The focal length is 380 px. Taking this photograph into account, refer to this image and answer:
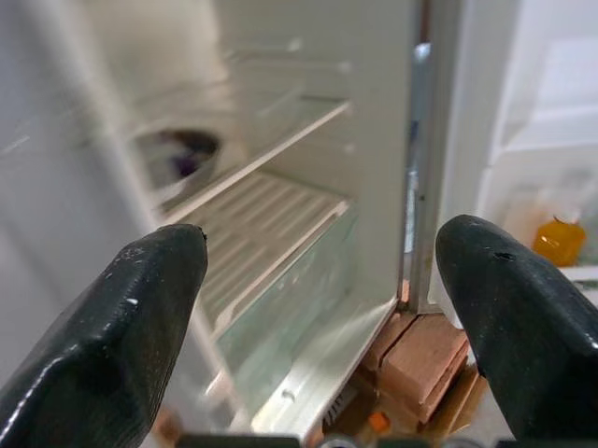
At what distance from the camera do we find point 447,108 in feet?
1.63

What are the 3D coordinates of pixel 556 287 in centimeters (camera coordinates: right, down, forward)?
(4.4, 1.1, 6.5)

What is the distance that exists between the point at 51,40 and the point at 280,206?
0.48 meters

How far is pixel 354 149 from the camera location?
612 millimetres

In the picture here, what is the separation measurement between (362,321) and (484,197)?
35.4cm

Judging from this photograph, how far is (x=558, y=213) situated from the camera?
57.5 cm

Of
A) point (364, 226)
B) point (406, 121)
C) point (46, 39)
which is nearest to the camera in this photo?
point (46, 39)

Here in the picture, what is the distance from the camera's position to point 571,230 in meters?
0.57

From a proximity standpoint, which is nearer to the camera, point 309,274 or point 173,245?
point 173,245

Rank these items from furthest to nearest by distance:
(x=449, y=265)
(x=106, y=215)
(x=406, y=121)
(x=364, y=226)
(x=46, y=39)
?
(x=364, y=226) > (x=406, y=121) > (x=106, y=215) > (x=46, y=39) > (x=449, y=265)

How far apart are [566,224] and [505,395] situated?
60.9 centimetres

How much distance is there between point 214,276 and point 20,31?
15.38 inches

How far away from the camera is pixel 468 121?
18.48 inches

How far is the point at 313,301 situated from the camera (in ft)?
2.19

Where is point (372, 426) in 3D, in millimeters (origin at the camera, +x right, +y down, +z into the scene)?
(151, 429, 803)

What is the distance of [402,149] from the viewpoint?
0.57 meters

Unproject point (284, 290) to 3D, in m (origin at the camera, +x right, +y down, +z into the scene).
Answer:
(-0.024, 0.100, 0.563)

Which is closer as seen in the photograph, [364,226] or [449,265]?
[449,265]

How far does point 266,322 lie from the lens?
55.2cm

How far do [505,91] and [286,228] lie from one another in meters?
0.33

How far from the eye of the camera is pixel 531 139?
1.505 feet

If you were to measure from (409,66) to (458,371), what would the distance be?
2.060ft

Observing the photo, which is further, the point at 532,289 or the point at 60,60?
the point at 60,60
